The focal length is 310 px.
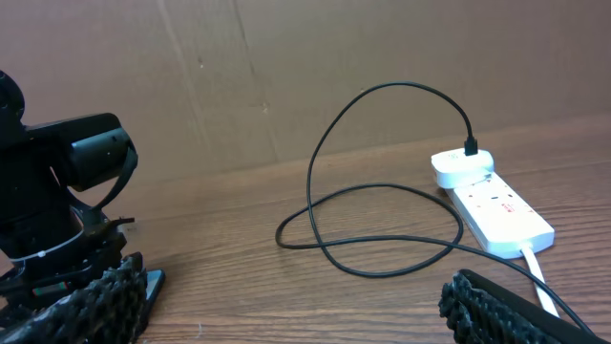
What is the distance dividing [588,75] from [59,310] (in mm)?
722

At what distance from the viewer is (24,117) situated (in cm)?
69.1

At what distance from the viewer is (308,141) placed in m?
0.629

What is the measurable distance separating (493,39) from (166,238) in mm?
625

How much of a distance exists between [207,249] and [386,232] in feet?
0.805

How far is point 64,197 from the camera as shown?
0.287 m

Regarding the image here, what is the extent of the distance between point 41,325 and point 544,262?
1.213 ft

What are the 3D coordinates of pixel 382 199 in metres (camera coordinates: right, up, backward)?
(0.116, -0.042, -0.450)

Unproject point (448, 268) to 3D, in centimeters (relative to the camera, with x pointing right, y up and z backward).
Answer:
(14.7, -9.9, -31.1)

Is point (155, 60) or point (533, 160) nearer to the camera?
point (533, 160)

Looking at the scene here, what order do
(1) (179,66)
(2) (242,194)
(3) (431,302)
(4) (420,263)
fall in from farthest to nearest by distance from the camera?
(1) (179,66) → (2) (242,194) → (4) (420,263) → (3) (431,302)

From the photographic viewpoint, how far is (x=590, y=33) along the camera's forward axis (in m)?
0.491

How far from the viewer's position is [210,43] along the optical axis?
57.6 cm

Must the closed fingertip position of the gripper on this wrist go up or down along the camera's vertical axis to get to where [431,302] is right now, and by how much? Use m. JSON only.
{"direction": "down", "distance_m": 0.086}

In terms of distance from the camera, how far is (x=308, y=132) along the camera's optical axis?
62.1cm

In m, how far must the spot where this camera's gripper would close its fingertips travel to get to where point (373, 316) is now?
0.223

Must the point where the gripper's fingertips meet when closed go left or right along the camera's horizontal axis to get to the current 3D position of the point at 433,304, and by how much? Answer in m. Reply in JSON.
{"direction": "right", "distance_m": 0.120}

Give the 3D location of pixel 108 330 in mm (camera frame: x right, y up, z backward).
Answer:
(-49, -41, -78)

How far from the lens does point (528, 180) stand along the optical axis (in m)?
0.410

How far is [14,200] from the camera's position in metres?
0.255

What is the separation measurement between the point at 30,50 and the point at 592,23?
1020 mm

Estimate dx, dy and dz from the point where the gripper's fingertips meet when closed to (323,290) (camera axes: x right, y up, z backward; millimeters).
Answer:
(22, -90, -230)

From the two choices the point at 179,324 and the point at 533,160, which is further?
the point at 533,160

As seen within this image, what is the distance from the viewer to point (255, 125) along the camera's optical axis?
630 mm

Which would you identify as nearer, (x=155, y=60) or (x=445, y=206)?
(x=445, y=206)

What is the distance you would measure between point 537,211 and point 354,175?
0.843 ft

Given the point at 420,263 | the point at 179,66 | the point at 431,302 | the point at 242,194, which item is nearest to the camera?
the point at 431,302
